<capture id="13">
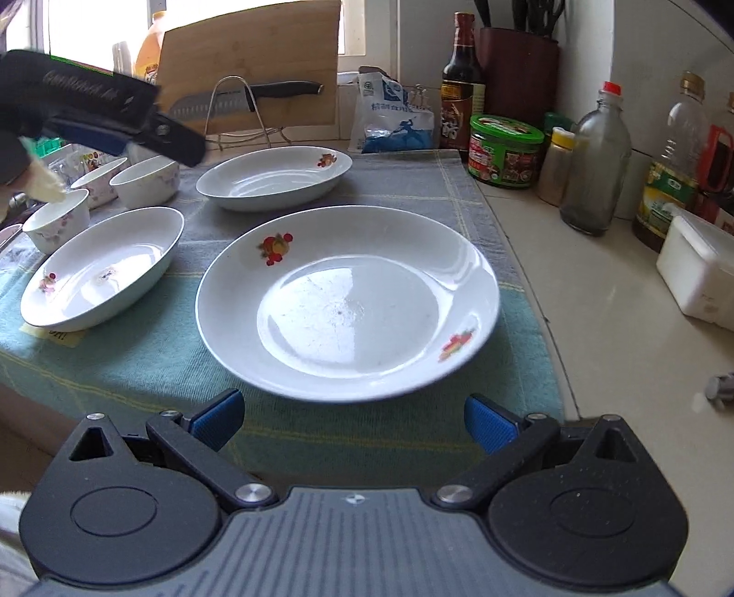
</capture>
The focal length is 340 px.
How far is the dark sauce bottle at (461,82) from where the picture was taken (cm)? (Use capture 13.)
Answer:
38.3 cm
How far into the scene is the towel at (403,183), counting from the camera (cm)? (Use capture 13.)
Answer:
38.2 cm
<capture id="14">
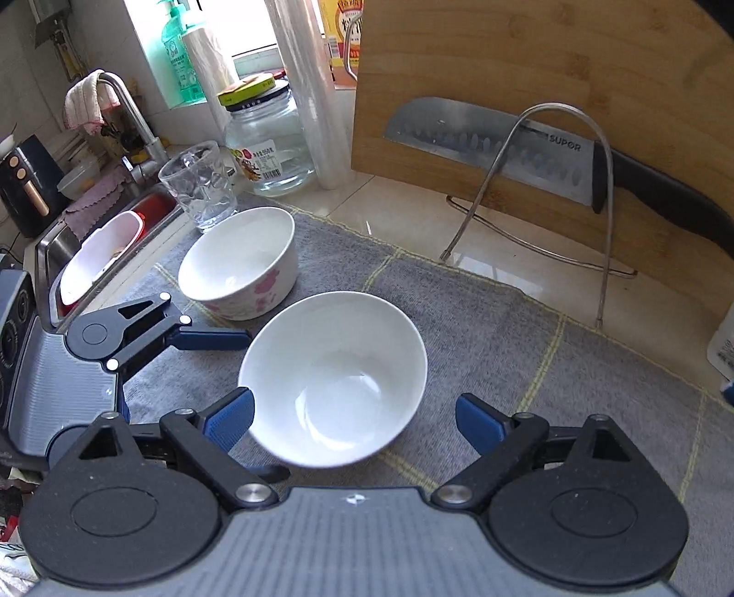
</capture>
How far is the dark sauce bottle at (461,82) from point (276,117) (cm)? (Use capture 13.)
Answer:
28.5 cm
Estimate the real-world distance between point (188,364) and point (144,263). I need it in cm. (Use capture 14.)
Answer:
21.5 cm
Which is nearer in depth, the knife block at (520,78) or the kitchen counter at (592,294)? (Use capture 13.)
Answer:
the kitchen counter
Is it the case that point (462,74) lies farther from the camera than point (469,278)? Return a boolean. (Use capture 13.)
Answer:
true
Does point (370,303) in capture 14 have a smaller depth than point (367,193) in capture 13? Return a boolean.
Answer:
true
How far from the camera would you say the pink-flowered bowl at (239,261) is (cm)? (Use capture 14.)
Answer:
30.9 cm
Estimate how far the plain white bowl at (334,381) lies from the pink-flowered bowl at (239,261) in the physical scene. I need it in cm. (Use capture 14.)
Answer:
17.6 cm
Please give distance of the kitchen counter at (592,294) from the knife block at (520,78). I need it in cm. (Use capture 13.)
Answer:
35.7 cm
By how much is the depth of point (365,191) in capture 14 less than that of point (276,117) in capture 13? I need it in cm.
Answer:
9.5 cm
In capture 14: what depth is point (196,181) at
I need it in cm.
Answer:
32.9 cm
